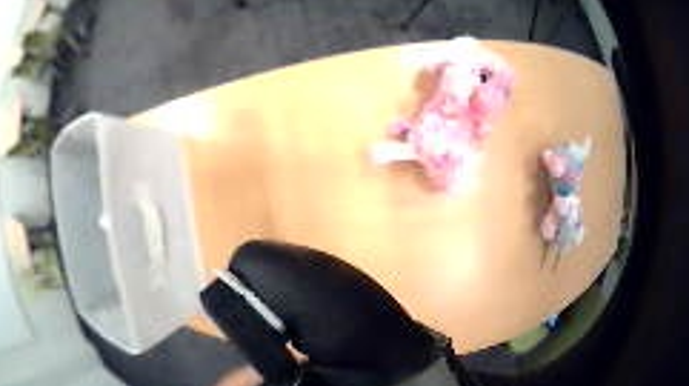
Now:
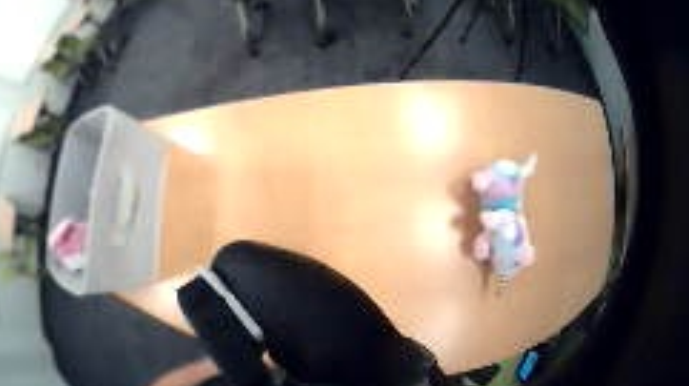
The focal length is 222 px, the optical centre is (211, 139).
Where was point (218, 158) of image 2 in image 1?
[253, 161]
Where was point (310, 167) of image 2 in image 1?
[374, 161]
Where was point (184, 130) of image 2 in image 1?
[198, 128]
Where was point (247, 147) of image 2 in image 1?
[289, 143]
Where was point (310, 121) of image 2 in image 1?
[366, 101]
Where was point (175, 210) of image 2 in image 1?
[211, 229]
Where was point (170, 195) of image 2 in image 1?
[199, 213]
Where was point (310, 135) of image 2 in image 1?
[369, 121]
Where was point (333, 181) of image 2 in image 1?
[401, 176]
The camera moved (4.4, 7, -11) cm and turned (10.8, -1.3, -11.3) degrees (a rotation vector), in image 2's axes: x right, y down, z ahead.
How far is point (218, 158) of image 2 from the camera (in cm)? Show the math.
Match in image 1: (253, 161)
Lens distortion: small
With the camera's turn undone = (253, 161) rotated by (-10.8, 1.3, 11.3) degrees = (250, 213)
Disparity in y = 213 − 158 = 55 px
Pixels from centre = 213 − 139 = 74 px
Depth = (focal length × move down − pixels from centre × move ahead) / disparity = (222 × 7 − 74 × (-11)) / 55 = (1554 − (-814)) / 55 = 2368 / 55 = 43.1 cm
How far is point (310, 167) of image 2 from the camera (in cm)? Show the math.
Match in image 1: (374, 161)
Lens distortion: too large to triangulate
Depth by eye ≈ 33.8 cm
